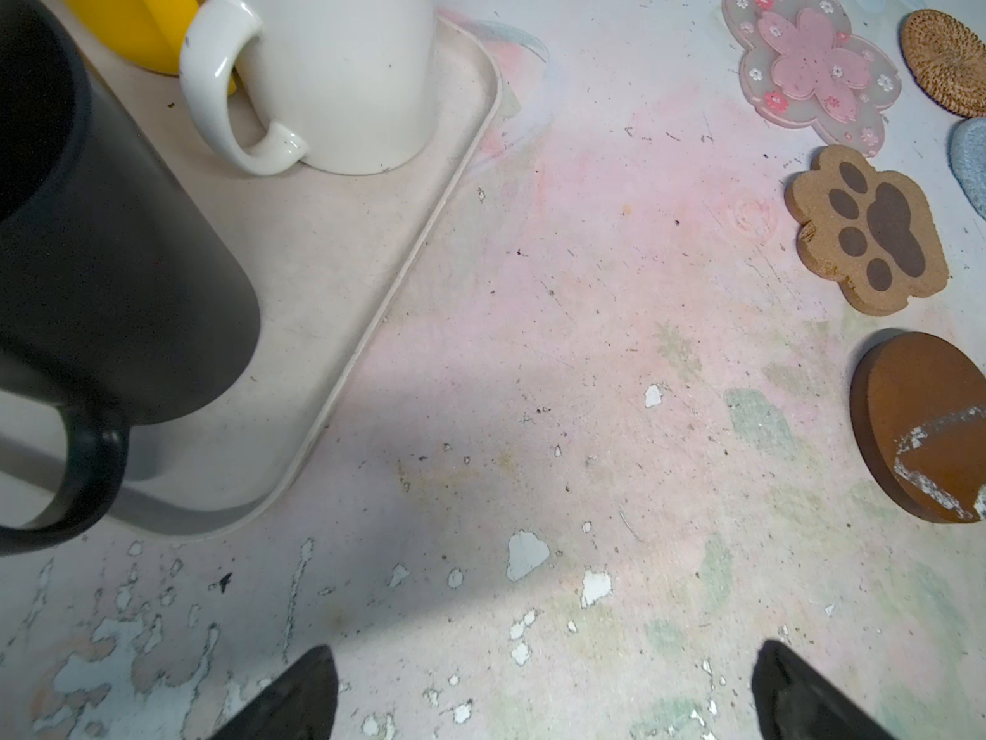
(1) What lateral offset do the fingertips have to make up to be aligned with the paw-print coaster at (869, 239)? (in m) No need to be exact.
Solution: Looks like 0.22 meters right.
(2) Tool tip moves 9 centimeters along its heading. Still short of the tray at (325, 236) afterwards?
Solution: yes
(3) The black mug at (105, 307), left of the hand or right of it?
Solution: Left, I think.
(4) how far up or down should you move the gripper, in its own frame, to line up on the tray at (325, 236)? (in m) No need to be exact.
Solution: For the arm to point straight at the tray at (325, 236), its up/down shift in the gripper's own frame is 0.06 meters up.
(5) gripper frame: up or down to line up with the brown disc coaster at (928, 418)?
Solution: Shift down.
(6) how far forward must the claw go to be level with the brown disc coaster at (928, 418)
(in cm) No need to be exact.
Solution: Something like 16 centimeters.
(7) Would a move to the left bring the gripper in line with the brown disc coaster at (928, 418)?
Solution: no
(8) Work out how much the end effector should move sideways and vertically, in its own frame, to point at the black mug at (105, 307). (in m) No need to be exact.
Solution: It's 0.11 meters left and 0.06 meters up in the gripper's frame.
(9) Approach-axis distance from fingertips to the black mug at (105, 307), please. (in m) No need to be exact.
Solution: It's 0.05 meters.
